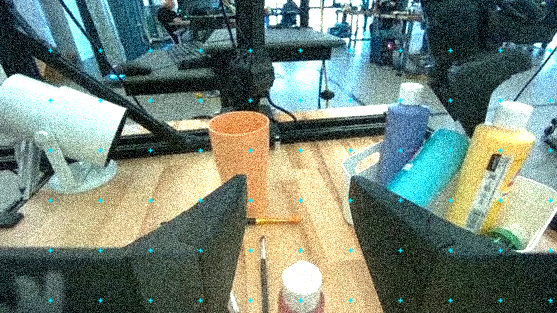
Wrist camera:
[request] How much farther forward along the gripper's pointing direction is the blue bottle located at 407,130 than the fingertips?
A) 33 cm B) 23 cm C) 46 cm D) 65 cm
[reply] B
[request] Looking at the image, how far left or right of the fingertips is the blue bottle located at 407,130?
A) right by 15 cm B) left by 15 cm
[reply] A
